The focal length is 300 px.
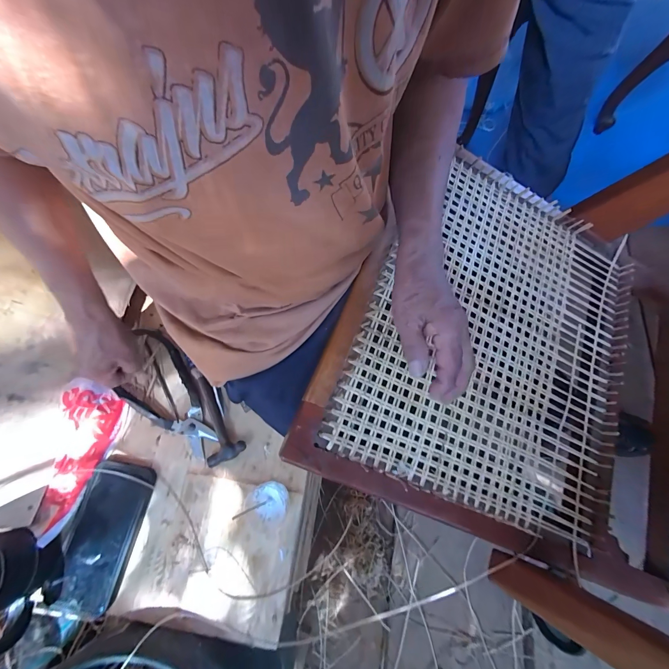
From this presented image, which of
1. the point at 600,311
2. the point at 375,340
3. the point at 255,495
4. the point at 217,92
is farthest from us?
the point at 600,311

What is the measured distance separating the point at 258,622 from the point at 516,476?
1.183 feet

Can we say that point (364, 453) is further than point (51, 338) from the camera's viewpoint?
No

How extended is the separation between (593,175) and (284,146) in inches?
60.90

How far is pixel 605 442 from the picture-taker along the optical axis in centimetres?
41.9

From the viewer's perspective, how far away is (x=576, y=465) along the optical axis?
1.334 feet

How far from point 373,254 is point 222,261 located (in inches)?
7.67

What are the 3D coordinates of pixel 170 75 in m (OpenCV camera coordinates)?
(-0.075, -0.119, 0.138)

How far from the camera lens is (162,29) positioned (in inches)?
4.95

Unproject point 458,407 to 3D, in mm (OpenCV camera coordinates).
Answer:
(155, 91, 370)

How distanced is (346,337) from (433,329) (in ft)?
0.358

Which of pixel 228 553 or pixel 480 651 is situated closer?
pixel 228 553

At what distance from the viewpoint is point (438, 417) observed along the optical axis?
14.24 inches

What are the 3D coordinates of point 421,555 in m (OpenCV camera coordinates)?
(0.186, 0.470, 0.629)

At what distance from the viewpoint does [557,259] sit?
0.468m

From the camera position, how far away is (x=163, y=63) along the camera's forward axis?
134mm

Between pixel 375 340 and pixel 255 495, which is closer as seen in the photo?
pixel 375 340

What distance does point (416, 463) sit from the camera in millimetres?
342

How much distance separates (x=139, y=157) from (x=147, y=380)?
38.6 cm

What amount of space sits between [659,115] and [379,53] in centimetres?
158.7

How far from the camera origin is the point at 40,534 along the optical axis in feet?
1.200

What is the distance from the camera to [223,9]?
0.128m

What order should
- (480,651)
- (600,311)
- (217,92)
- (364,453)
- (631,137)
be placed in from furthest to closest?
(631,137) > (480,651) > (600,311) > (364,453) > (217,92)
